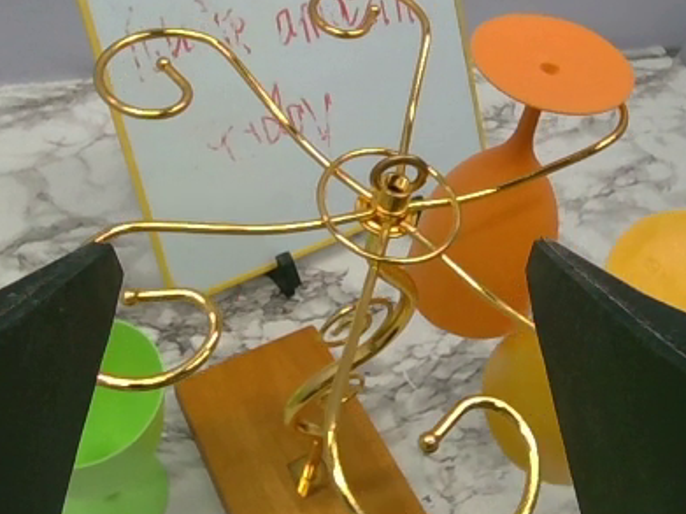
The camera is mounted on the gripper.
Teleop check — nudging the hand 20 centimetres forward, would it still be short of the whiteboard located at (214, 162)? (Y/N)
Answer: Y
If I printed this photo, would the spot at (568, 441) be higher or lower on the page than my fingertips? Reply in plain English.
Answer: In the photo, the spot at (568, 441) appears lower than the fingertips.
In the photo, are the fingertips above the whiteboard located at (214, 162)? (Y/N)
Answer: N.
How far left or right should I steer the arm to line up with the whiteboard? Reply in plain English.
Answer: 10.7 centimetres to the left to line up with the whiteboard.
